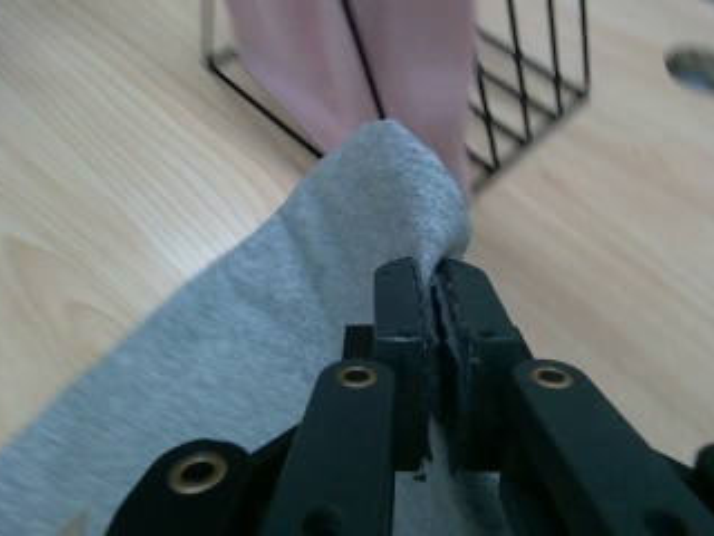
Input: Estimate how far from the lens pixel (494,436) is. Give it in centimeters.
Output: Pixel (494,436) sits about 7.9 centimeters away.
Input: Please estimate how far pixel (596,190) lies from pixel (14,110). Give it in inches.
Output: Estimated: 13.7 inches.
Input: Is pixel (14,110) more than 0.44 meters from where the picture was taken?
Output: no
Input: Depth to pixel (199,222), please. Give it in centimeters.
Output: It's about 25.8 centimeters away.
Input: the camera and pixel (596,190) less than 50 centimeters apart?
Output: yes
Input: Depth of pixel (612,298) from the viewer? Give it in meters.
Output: It's roughly 0.229 meters from the lens.
